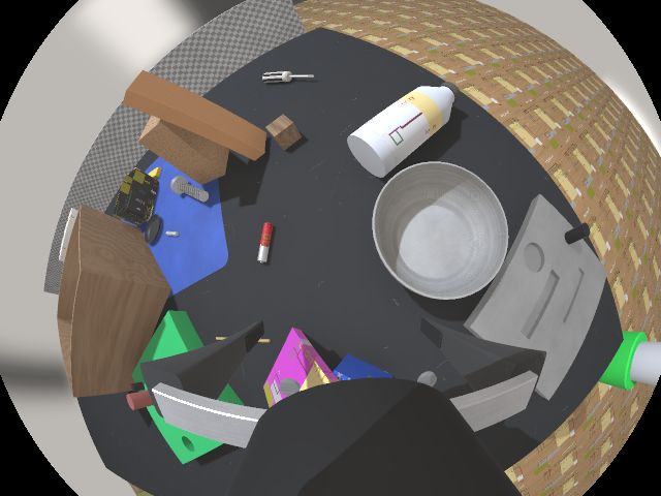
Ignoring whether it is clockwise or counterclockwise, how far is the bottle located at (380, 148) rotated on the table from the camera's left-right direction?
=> 40 degrees
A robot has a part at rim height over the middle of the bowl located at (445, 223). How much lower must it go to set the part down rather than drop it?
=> 45 millimetres
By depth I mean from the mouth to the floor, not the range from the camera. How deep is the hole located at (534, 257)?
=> 7 millimetres
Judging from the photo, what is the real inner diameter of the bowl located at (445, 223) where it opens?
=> 109 millimetres
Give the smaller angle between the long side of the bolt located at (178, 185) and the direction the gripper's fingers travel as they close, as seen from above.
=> 27 degrees
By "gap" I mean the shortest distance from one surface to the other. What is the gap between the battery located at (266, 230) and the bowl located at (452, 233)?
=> 121 millimetres
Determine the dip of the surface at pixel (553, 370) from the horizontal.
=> 0 degrees
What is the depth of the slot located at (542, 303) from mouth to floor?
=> 7 millimetres
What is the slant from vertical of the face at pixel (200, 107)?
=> 22 degrees
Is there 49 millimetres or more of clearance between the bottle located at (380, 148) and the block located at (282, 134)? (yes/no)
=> yes
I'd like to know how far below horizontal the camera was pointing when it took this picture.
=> 70 degrees
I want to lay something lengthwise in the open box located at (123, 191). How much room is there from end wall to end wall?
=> 92 millimetres
